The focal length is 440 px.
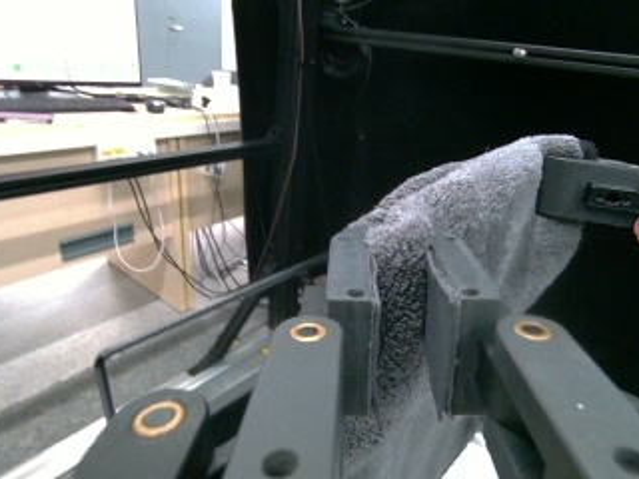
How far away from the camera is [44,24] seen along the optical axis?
134.9 centimetres

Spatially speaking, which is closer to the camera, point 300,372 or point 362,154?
point 300,372

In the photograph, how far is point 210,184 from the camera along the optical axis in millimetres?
1595

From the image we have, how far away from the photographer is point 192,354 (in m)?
1.517

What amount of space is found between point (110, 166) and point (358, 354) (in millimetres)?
1013

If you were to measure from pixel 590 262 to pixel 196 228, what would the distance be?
1.263 m

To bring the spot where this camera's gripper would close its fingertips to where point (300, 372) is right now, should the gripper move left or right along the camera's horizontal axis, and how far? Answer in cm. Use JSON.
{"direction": "left", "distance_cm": 2.0}

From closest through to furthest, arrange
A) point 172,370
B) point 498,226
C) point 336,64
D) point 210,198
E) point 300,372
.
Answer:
point 300,372 → point 498,226 → point 336,64 → point 172,370 → point 210,198

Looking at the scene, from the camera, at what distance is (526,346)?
0.210 ft

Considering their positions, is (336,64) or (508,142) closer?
(508,142)

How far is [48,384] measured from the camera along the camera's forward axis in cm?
134.2

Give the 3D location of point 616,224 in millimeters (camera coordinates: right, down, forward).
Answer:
(123, -6, 170)

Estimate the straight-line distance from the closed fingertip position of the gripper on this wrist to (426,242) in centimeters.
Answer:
1.5

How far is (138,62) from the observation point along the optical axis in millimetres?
1555

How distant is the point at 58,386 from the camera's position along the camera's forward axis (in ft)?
4.374

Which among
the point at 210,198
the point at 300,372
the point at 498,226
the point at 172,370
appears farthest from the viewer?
the point at 210,198

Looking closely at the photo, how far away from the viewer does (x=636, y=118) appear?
0.832 metres

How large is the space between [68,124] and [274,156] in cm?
55.2

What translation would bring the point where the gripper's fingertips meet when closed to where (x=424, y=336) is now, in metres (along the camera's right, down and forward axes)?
(0.007, 0.015, -0.014)

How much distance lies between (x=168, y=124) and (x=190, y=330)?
73.6 cm

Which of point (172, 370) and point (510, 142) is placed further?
point (172, 370)

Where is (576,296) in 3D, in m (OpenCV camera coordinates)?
(0.613, 0.136, 0.993)

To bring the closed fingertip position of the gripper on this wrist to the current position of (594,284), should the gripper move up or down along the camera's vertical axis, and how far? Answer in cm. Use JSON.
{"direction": "down", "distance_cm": 9.7}

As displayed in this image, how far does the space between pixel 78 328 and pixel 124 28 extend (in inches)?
41.04

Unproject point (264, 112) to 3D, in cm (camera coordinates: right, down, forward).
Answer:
(-16.1, -37.8, 130.4)

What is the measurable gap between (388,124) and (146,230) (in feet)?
2.794

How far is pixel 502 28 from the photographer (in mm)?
979
